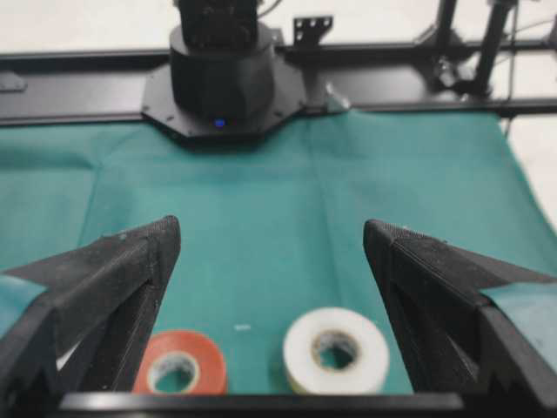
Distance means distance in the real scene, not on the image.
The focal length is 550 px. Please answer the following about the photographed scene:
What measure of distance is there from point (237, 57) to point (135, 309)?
0.53 meters

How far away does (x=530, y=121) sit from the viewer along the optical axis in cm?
72.9

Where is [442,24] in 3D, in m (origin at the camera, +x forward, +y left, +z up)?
(0.797, -0.250, 0.261)

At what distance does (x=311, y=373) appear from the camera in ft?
1.31

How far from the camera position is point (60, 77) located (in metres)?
0.78

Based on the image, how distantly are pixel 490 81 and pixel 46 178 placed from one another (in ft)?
1.93

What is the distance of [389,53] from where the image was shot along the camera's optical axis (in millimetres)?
816

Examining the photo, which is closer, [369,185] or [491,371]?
[491,371]

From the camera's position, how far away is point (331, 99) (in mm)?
684

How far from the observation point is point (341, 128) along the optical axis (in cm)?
66.7

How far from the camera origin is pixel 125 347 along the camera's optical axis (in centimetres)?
12.6

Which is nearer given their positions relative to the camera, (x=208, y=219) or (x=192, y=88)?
(x=208, y=219)

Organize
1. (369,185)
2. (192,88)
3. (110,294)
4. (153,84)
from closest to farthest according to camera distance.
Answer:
(110,294)
(369,185)
(192,88)
(153,84)

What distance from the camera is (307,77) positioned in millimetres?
778

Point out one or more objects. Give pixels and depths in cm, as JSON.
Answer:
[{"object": "white roll", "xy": [338, 350], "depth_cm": 43.6}]

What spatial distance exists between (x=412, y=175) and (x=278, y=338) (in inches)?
10.26

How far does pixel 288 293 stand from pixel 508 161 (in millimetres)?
319

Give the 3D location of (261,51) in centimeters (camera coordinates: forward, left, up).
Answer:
(63.7, 0.9, 17.7)
